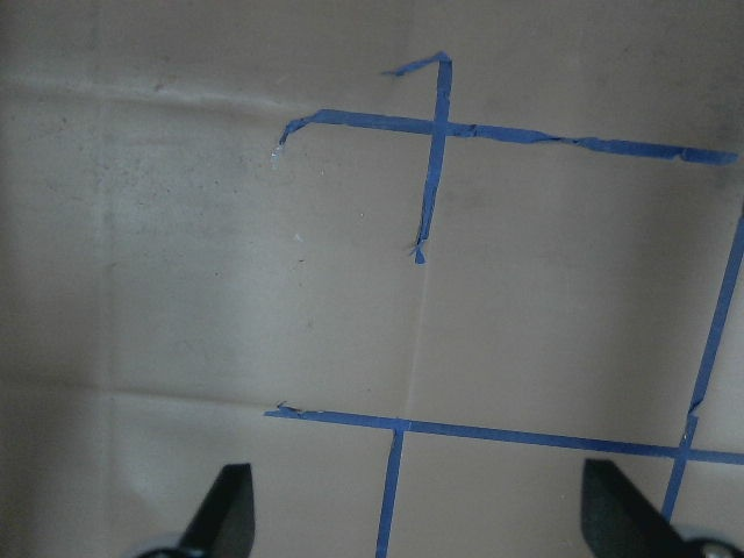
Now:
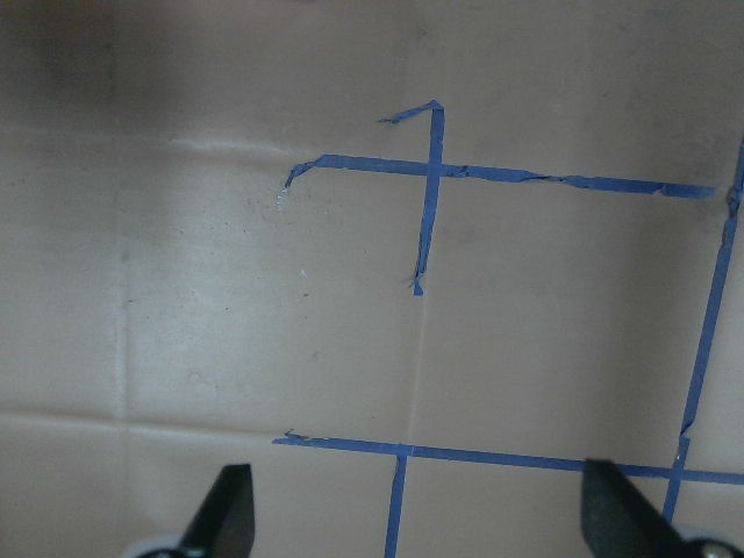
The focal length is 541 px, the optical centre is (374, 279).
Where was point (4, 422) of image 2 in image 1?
out of view
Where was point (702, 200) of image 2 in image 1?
[723, 167]
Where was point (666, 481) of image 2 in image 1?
[672, 461]
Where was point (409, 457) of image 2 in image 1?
[406, 432]
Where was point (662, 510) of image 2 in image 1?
[664, 495]
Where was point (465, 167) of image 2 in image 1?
[473, 127]
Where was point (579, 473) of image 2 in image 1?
[581, 454]
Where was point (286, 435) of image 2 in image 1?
[278, 407]
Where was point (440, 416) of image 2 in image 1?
[439, 390]
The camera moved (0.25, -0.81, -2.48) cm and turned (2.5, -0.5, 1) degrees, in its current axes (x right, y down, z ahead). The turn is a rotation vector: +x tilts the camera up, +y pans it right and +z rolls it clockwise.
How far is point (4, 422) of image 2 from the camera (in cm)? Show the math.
Same point in image 1: out of view, so can't triangulate
Estimated depth ≈ 47.6 cm
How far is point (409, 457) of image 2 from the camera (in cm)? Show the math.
Same point in image 1: (406, 432)
Lens distortion: small
With the camera's turn undone = (406, 432) rotated by (-2.5, 0.5, -1) degrees = (414, 457)
Disparity in x = 414 - 409 = 5 px, too small to triangulate
Estimated depth ≈ 47.2 cm
